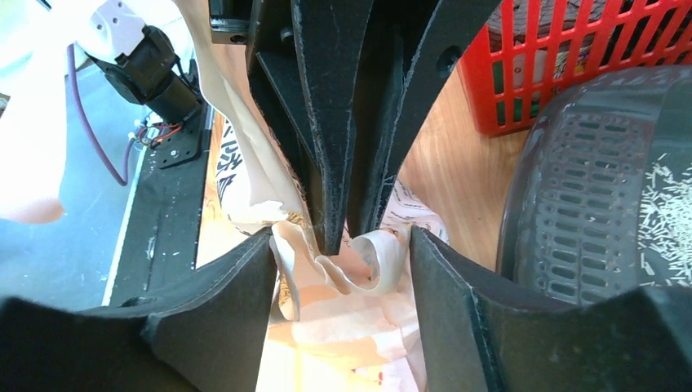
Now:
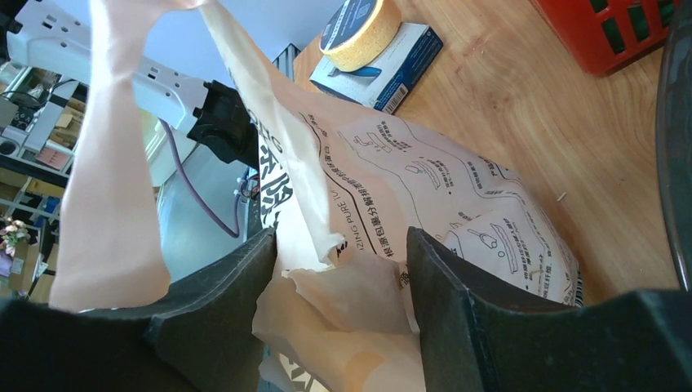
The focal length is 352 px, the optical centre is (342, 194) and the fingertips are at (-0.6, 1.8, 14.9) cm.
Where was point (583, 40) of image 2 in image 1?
[482, 109]
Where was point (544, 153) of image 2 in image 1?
[433, 183]
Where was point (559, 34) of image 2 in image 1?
[469, 99]
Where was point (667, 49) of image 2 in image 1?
[530, 132]
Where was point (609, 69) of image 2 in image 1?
[491, 134]
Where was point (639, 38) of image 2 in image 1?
[514, 120]
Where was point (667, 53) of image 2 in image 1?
[529, 135]
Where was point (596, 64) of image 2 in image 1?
[484, 128]
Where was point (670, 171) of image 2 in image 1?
[508, 223]
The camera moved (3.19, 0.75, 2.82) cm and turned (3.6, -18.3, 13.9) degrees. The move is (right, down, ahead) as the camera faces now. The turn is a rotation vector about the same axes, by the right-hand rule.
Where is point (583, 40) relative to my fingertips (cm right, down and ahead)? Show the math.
In image 1: (482, 109)
Lens distortion: small
Without the rotation = (482, 109) rotated by (-3.6, 18.3, -13.9) degrees = (602, 66)
Parallax in y = 66 - 40 = 26 px
Pixels from centre = 66 - 194 = -128 px
Depth = (focal length * move down - pixels from centre * move ahead) / parallax = (352 * 0.75 - (-128) * 2.82) / 26 = (264 - (-360.96)) / 26 = 624.96 / 26 = 24.0 cm
Right of the camera: about 16.7 cm
Down from the camera: about -10.6 cm
From the fingertips = (right, down, depth) - fingertips = (16.7, -10.6, 24.0) - (-0.6, 1.8, 14.9) = (17.3, -12.4, 9.1) cm
Is that point where the fingertips would close? no
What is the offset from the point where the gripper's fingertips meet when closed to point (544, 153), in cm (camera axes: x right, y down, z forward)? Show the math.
In image 1: (433, 183)
Lens distortion: small, but the parallax is too slight for a reliable depth
Depth by eye: about 27.7 cm
Right of the camera: about 16.1 cm
Down from the camera: about -3.2 cm
From the fingertips = (right, down, depth) - fingertips = (16.1, -3.2, 27.7) - (-0.6, 1.8, 14.9) = (16.7, -5.0, 12.8) cm
Is that point where the fingertips would close? no
